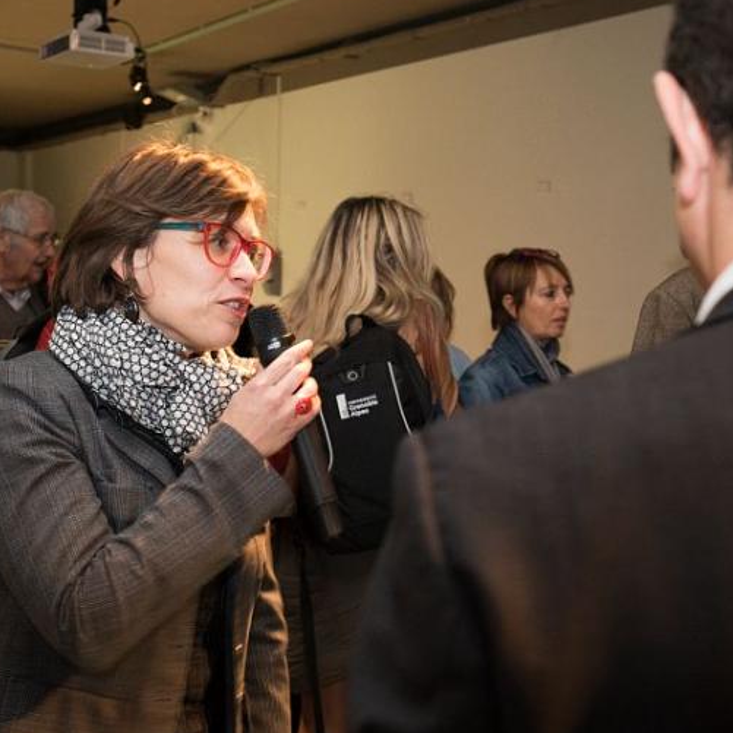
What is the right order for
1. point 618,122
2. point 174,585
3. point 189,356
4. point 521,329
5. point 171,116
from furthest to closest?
point 171,116
point 618,122
point 521,329
point 189,356
point 174,585

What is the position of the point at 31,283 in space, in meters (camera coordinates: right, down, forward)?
(-1.39, -0.35, 5.14)

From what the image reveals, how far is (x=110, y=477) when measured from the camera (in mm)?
1508

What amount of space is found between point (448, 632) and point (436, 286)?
9.54 feet

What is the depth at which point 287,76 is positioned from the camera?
32.4ft

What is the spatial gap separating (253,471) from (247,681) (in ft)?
1.19

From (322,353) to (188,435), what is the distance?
128 centimetres

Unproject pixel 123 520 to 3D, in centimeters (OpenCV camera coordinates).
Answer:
(-29, 19, 149)

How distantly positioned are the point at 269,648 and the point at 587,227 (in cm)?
527

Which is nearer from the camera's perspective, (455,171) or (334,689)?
(334,689)

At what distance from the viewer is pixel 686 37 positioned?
0.77 metres

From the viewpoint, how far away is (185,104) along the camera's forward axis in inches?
418

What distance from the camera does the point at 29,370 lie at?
1506 mm

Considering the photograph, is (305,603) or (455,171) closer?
(305,603)

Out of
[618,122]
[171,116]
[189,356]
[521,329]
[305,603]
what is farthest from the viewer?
[171,116]

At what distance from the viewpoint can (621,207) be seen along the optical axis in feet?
21.4

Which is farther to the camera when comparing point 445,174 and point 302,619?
point 445,174

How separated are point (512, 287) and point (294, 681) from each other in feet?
7.09

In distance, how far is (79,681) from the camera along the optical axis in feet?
4.82

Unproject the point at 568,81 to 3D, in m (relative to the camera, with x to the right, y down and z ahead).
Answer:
(1.11, -1.56, 6.87)

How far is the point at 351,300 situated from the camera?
3005 mm

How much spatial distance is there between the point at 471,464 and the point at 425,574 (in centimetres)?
6

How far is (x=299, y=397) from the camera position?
157cm
